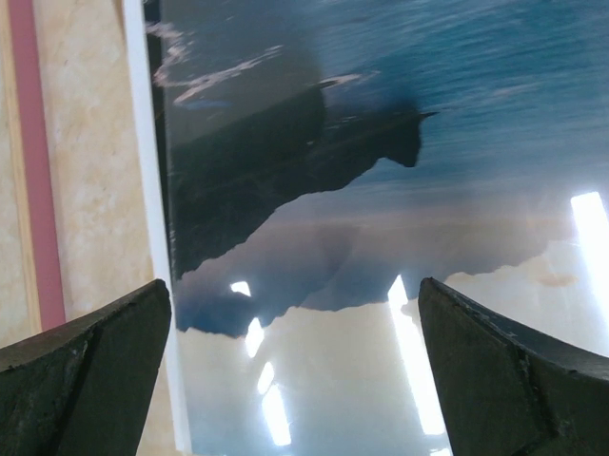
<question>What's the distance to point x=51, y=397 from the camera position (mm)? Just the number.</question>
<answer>77</answer>
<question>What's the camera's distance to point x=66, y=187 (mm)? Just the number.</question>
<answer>332</answer>
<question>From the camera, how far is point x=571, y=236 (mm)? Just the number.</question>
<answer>190</answer>
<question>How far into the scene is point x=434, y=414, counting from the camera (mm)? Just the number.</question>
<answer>220</answer>
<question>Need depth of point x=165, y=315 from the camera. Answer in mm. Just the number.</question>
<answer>140</answer>
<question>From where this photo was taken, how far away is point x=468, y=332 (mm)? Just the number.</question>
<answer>105</answer>
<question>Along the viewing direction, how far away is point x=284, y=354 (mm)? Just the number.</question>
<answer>255</answer>
